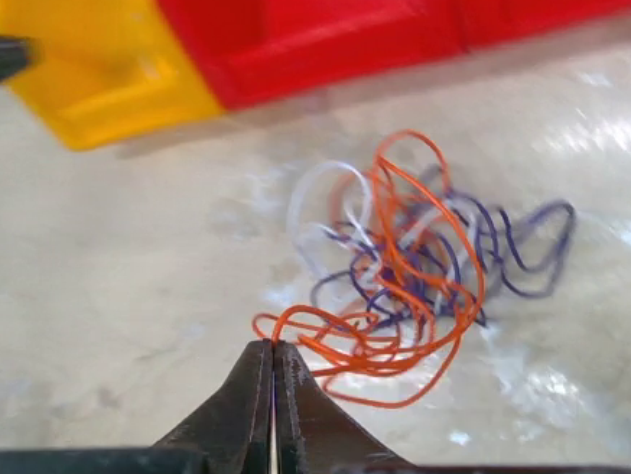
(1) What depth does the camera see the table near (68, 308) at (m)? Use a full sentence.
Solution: Relative to the camera, the table near (68, 308) sits at a depth of 0.39 metres.
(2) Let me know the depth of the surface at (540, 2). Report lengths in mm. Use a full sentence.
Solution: The surface at (540, 2) sits 218 millimetres from the camera.
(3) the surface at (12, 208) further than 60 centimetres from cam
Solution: no
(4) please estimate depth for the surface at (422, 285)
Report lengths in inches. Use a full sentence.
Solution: From the lens, the surface at (422, 285) is about 11 inches away.
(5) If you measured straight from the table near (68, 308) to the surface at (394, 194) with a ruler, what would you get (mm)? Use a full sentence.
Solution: The real-world distance between the table near (68, 308) and the surface at (394, 194) is approximately 252 millimetres.
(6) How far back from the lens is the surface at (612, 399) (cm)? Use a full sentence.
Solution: Seen from the camera, the surface at (612, 399) lies at a depth of 24 centimetres.
